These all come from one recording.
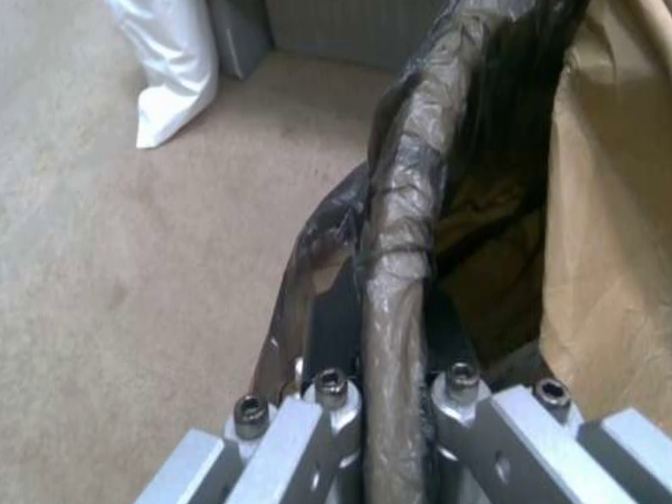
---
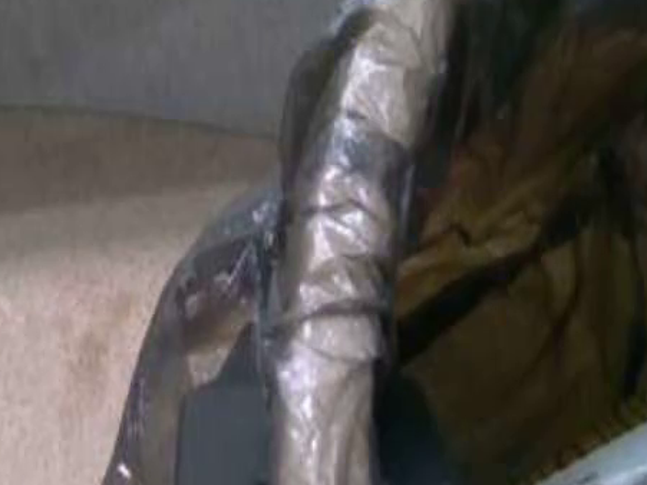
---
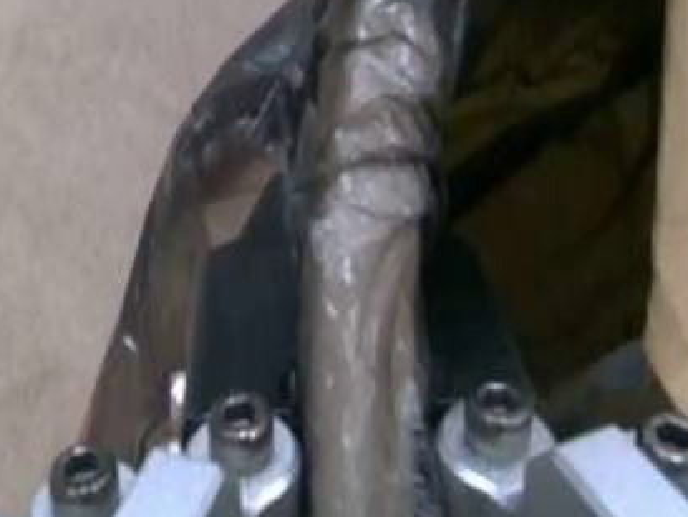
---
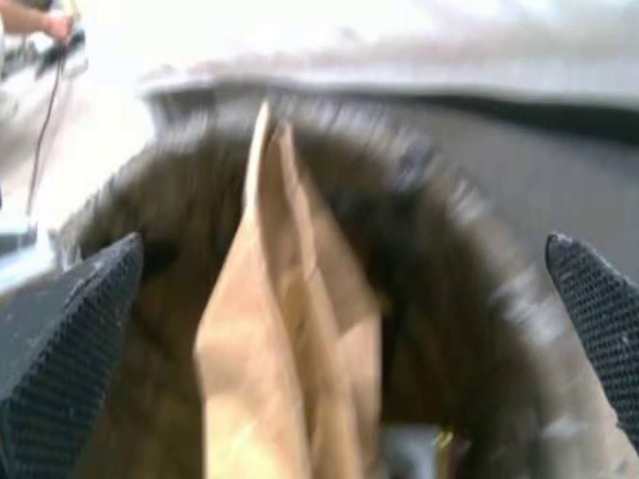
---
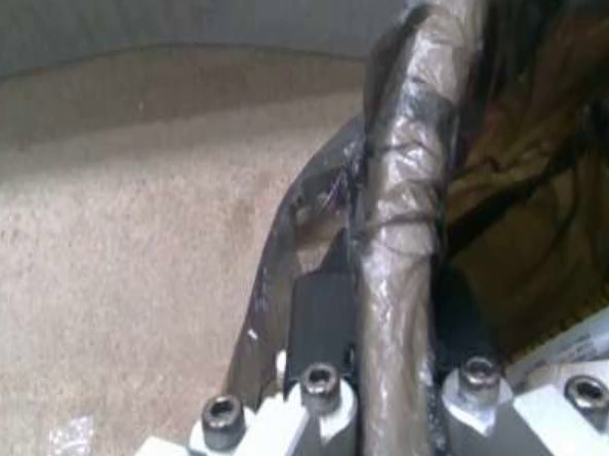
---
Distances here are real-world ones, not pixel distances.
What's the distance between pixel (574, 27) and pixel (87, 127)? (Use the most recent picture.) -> around 70.5 centimeters
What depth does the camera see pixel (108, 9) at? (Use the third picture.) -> around 65.6 centimeters
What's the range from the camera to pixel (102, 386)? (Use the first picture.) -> around 54.1 centimeters
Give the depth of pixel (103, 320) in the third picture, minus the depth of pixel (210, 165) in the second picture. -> -15.1 centimeters
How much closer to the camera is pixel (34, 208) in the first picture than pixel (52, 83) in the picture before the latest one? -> 112.4 centimeters
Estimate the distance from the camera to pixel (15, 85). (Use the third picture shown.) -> around 62.5 centimeters
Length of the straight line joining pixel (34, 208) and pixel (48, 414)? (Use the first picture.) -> around 30.0 centimeters
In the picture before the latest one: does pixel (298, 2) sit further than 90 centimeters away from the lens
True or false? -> false
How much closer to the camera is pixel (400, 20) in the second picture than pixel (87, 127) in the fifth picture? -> 60.8 centimeters
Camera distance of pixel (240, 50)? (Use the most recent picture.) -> around 75.3 centimeters
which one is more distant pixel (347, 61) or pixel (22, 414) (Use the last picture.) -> pixel (347, 61)
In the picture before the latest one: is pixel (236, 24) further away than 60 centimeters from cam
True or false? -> true
